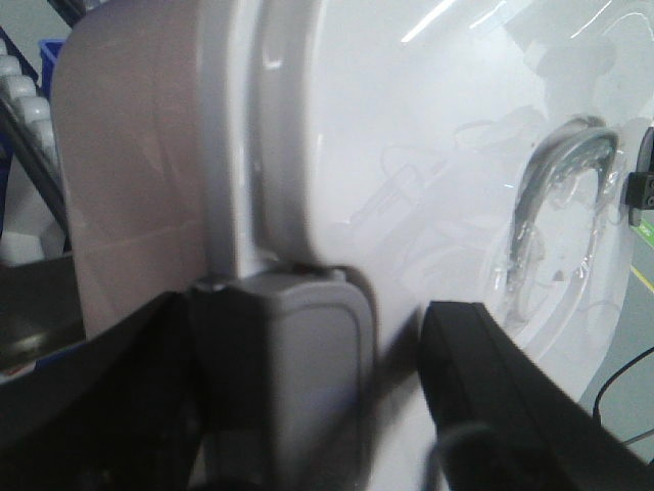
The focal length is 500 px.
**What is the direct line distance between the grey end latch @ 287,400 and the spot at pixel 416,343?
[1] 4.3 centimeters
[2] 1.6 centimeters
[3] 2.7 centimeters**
1

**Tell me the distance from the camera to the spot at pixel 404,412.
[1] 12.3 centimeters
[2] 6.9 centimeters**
1

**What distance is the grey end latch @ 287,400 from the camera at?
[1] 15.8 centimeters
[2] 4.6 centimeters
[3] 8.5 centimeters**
3

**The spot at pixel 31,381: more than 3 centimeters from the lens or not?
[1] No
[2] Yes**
2

